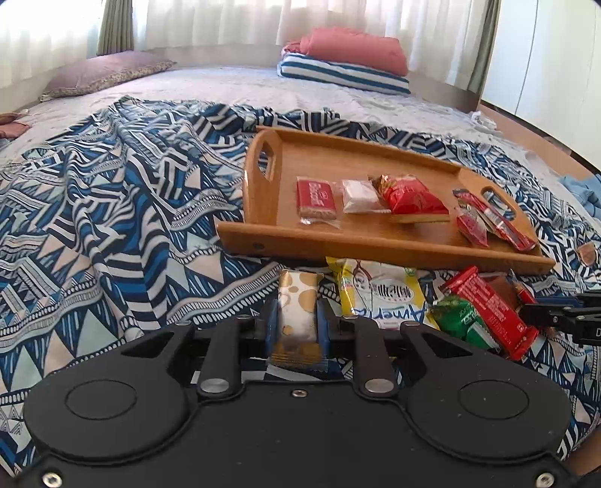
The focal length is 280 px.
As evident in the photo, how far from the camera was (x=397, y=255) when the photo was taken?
214mm

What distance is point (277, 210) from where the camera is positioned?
0.257m

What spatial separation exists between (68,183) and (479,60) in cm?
209.7

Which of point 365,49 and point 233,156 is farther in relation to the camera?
point 365,49

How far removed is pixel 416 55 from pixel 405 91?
447 mm

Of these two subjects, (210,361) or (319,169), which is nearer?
(210,361)

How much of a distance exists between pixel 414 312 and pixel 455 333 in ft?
0.109

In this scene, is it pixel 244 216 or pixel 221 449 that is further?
pixel 244 216

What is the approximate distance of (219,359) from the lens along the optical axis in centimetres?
7.1

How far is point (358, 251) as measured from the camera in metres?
0.211

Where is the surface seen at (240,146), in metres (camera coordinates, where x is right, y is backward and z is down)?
(-0.081, -0.375, -0.125)

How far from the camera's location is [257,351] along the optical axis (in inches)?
3.68

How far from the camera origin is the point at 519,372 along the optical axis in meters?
0.052

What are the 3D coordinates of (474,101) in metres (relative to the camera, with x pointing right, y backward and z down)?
(1.166, -1.433, -0.891)

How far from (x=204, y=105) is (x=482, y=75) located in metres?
1.765

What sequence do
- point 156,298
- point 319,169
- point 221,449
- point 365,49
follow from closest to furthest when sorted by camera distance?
point 221,449 < point 156,298 < point 319,169 < point 365,49

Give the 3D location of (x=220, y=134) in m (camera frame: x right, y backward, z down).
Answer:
(-0.122, -0.404, -0.157)

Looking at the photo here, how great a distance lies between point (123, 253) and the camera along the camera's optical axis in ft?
0.600

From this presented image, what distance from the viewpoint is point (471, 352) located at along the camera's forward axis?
0.068 metres

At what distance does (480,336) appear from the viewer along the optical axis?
0.148m

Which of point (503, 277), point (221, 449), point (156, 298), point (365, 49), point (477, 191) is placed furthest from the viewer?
point (365, 49)

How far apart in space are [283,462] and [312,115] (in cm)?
50.3

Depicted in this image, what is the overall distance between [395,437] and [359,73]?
4.462 ft
